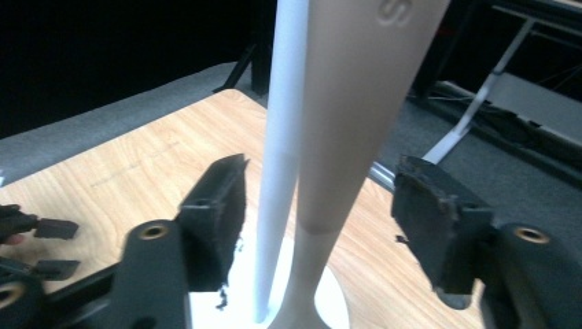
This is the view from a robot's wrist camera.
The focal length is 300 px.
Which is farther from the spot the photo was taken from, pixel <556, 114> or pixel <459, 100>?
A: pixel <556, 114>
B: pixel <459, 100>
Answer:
B
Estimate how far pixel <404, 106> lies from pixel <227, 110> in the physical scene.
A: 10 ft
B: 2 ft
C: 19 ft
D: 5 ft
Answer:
D
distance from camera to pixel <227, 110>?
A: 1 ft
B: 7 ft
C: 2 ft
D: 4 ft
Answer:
C
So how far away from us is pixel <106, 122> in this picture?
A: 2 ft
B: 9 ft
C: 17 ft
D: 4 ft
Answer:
D
